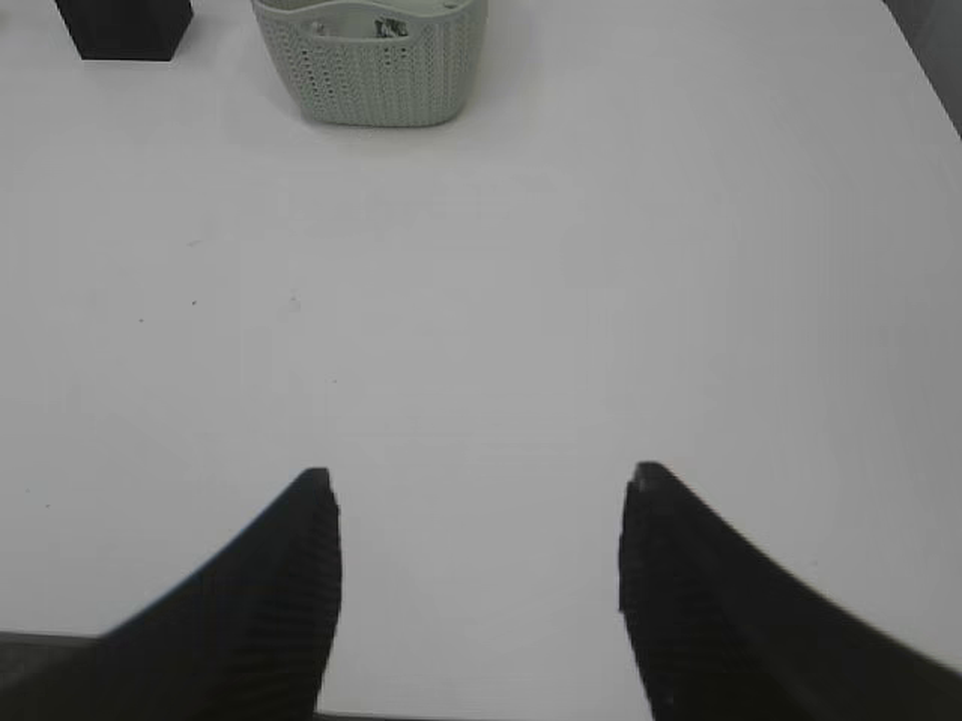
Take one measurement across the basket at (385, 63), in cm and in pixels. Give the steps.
Physical size ~ 13.6 cm
Edges: (274, 63), (477, 63)
Size in pixels = 477 - 274 = 203 px
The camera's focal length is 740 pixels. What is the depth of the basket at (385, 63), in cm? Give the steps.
Depth = focal length * physical size / size in pixels = 740 * 13.6 / 203 = 49.6 cm
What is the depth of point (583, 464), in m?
0.371
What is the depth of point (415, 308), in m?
0.432
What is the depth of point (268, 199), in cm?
48.8
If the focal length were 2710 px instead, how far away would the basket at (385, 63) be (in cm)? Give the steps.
Depth = focal length * physical size / size in pixels = 2710 * 13.6 / 203 = 181.6 cm
